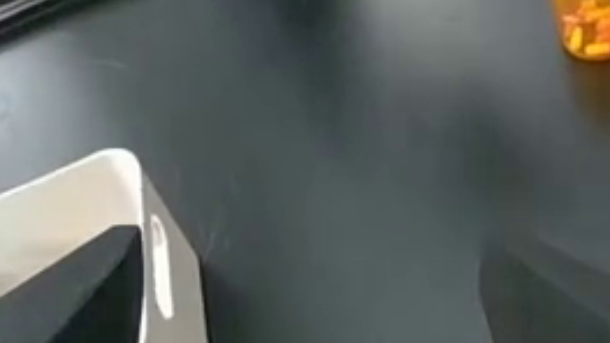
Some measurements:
- In this picture, how far from the camera is the point at (172, 263)?
1. 9 centimetres
2. 39 centimetres
3. 19 centimetres
4. 5 centimetres
- 2.
- I need the actual distance from the point at (314, 68) to the point at (279, 165), not the on-screen one.
1. 4 centimetres
2. 14 centimetres
3. 8 centimetres
- 3.
- What distance is there between the point at (24, 33) and the point at (172, 263)?
1. 19 centimetres
2. 39 centimetres
- 2.
- Compute the depth of the point at (279, 165) in camera coordinates.
1. 46 centimetres
2. 91 centimetres
3. 65 centimetres
4. 128 centimetres
- 1.
- Depth of the point at (24, 33) from the viewer?
1. 195 centimetres
2. 67 centimetres
3. 114 centimetres
- 2.
- Now find how far the point at (362, 170) is from the point at (138, 251).
1. 72 centimetres
2. 50 centimetres
3. 34 centimetres
4. 105 centimetres
- 3.
- Find the distance between the point at (395, 68) and the camera.
1. 48 centimetres
2. 85 centimetres
- 1.
